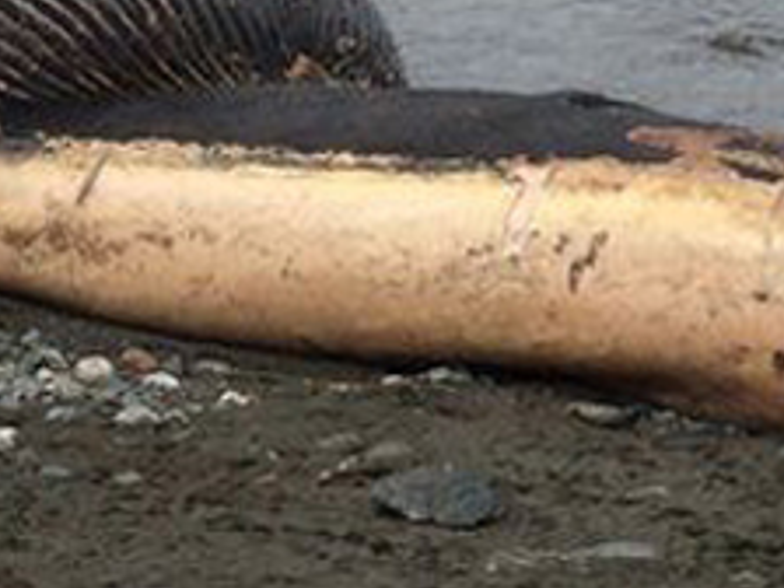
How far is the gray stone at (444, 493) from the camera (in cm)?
505.9
